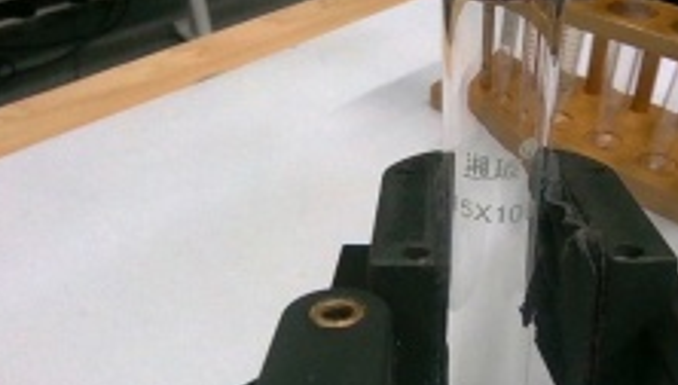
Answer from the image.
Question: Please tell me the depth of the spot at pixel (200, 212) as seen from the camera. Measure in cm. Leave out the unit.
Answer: 32.9

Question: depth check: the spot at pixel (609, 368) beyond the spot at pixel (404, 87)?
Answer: No.

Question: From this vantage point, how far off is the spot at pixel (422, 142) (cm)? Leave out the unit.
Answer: 36.0

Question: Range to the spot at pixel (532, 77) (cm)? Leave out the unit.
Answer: 6.8

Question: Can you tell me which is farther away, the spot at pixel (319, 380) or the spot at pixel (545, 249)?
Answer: spot at pixel (545, 249)

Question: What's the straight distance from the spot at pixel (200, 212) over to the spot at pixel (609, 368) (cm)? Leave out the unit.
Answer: 27.4

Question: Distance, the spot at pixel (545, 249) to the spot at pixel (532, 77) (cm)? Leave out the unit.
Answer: 2.7

